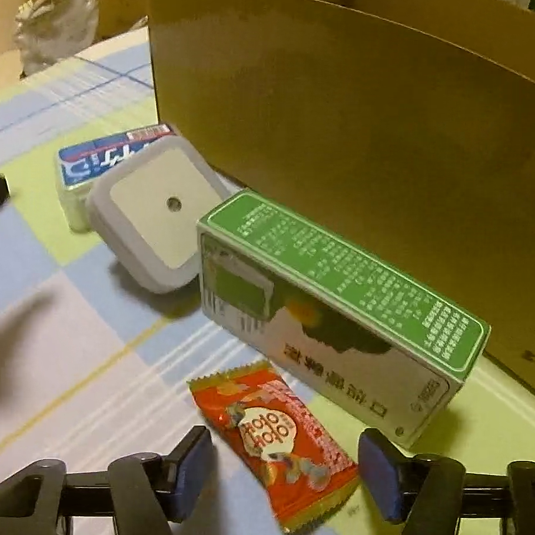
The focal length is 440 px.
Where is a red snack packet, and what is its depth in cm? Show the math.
Pixel: (307, 473)
Edges: (242, 459), (310, 412)
Size in pixels = √((310 − 242)² + (459 − 412)²) = 83 px
Physical size ≈ 3.1 cm
Distance from the camera = focal length × physical size / size in pixels = 440 × 3.1 / 83 = 16.4 cm
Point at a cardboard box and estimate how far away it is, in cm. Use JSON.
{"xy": [366, 335], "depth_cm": 14.6}
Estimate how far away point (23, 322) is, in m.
0.196
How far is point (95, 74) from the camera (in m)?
0.380
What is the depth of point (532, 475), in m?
0.079
